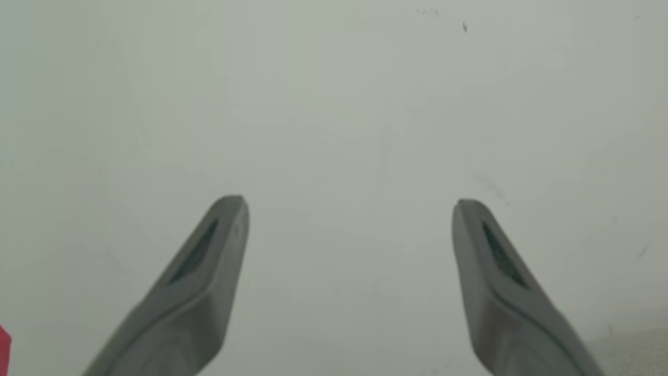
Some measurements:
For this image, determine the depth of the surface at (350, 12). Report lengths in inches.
Close to 19.8 in.
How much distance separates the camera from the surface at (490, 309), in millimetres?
I'd say 82 mm.
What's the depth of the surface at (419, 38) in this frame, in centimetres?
Roughly 50.2 cm from the viewpoint.
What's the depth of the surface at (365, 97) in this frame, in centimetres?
Somewhere near 52.6 cm.
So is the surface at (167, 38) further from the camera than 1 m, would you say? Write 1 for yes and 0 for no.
0
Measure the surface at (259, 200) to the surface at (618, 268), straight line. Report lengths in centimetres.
Somewhere around 39.8 cm.
